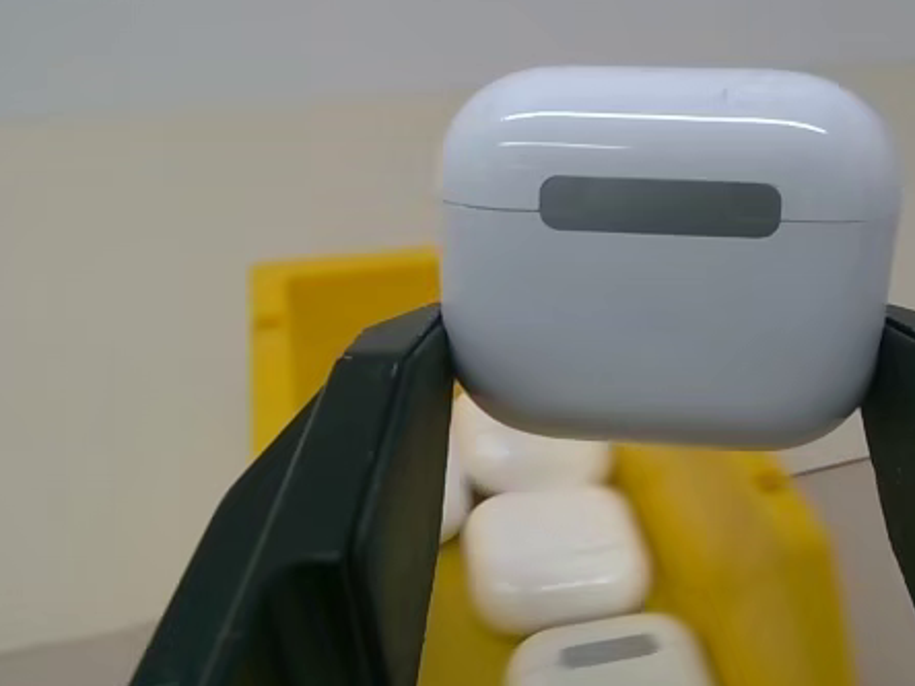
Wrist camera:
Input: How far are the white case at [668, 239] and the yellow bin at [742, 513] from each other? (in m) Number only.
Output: 0.129
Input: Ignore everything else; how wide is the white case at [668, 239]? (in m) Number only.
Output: 0.047
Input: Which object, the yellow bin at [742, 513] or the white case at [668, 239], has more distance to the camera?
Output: yellow bin
